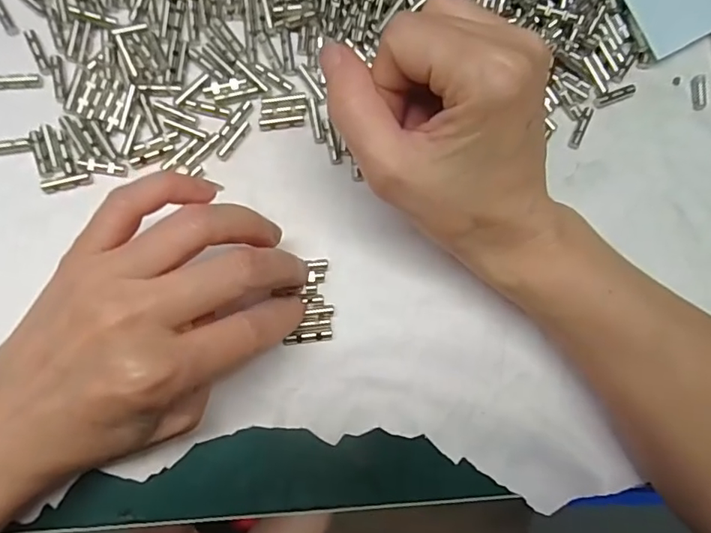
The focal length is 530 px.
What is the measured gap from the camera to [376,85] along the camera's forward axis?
0.190 meters

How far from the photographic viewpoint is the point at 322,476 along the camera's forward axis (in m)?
0.216

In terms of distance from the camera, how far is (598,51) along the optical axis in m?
0.255

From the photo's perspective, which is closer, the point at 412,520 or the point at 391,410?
the point at 391,410

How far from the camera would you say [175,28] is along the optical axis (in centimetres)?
24.5

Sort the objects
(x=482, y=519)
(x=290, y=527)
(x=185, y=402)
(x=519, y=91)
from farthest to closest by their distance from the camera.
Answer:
1. (x=290, y=527)
2. (x=482, y=519)
3. (x=185, y=402)
4. (x=519, y=91)

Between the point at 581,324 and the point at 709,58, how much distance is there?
16.4cm

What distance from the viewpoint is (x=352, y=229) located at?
0.777 feet

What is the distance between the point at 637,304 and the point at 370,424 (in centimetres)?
11.4

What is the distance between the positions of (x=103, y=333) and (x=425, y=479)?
0.141 metres

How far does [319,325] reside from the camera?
8.85 inches

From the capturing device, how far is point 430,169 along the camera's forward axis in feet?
0.601

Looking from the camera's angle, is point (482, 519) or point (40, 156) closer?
point (40, 156)

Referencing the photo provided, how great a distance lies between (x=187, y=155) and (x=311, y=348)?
10.0 centimetres

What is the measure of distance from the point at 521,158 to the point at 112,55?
7.18 inches

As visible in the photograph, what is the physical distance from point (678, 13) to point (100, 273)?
0.284m

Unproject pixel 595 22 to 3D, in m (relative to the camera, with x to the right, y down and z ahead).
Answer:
(0.115, -0.116, 0.259)

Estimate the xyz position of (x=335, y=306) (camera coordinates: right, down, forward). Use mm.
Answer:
(-9, 18, 230)

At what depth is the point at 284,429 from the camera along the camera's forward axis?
0.219 meters

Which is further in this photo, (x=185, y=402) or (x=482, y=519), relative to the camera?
(x=482, y=519)

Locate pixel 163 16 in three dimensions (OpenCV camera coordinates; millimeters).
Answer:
(-87, -113, 244)

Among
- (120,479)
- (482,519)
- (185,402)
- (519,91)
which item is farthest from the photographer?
(482,519)

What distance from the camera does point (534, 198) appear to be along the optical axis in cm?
19.2
